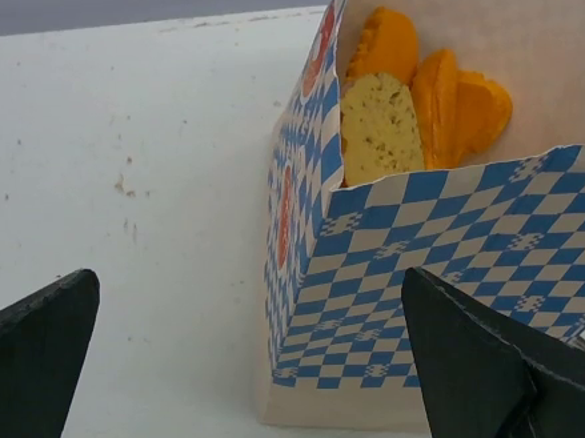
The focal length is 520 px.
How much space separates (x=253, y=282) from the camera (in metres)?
0.42

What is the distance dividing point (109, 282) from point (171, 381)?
0.305 feet

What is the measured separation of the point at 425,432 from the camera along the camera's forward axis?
37.1 centimetres

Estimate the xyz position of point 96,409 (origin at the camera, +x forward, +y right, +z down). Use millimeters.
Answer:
(354, -132, 129)

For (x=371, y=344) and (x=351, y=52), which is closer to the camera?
(x=371, y=344)

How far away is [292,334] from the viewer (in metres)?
0.22

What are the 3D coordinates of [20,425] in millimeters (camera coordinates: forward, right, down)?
(103, -54, 41)

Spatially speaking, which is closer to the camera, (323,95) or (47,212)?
(323,95)

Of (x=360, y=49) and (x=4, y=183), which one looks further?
(x=4, y=183)

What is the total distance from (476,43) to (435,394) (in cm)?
37.3

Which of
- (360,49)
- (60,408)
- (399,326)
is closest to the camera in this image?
(60,408)

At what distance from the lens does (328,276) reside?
0.18 meters

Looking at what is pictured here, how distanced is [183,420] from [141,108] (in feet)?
0.98

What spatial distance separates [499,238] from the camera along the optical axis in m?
0.19

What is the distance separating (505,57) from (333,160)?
0.33 metres

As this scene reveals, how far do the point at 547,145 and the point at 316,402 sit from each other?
24.0 cm

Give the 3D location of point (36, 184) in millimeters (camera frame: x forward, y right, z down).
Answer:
(446, -223, -30)

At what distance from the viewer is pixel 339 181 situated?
14.4 cm

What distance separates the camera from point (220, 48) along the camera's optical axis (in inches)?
22.68

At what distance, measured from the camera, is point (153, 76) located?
538 millimetres

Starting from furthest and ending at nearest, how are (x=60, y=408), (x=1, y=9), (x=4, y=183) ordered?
(x=1, y=9), (x=4, y=183), (x=60, y=408)

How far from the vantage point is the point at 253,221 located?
0.45m

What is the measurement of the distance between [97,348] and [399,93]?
11.11 inches
